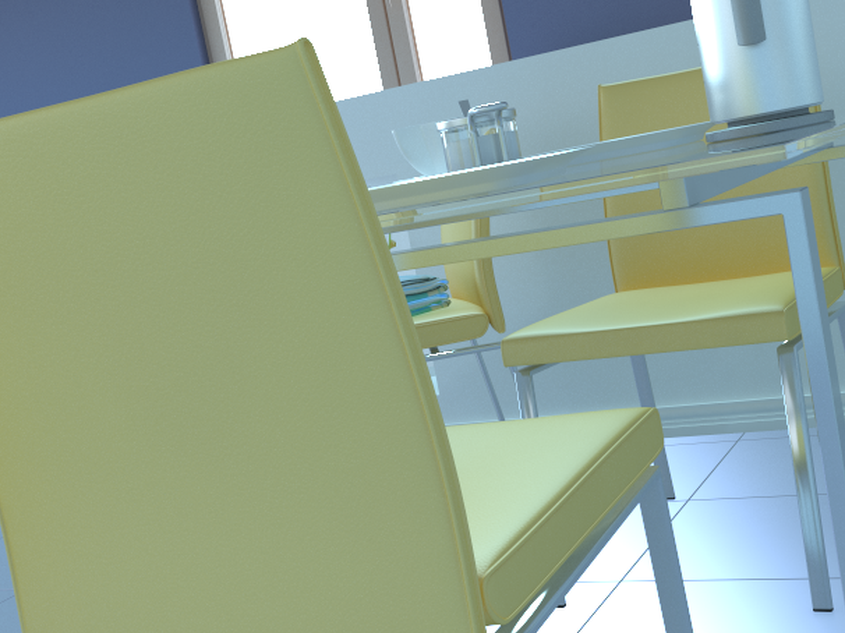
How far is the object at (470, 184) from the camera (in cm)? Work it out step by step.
Endpoints: (373, 203), (592, 160)
Physical size ≈ 20.3 cm
Size in the image = √((592 − 373)² + (203 − 160)²) = 223 px
Focal length ≈ 1240 px
Distance = focal length × physical size / size in the image = 1240 × 20.3 / 223 = 112.9 cm
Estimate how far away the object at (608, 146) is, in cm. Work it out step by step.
Endpoints: (520, 162), (706, 132)
Physical size ≈ 23.2 cm
Size in the image = √((706 − 520)² + (162 − 132)²) = 188 px
Distance = focal length × physical size / size in the image = 1240 × 23.2 / 188 = 153.0 cm
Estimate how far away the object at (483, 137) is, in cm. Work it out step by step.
Endpoints: (442, 144), (517, 128)
Physical size ≈ 8.5 cm
Size in the image = √((517 − 442)² + (144 − 128)²) = 77 px
Distance = focal length × physical size / size in the image = 1240 × 8.5 / 77 = 136.9 cm
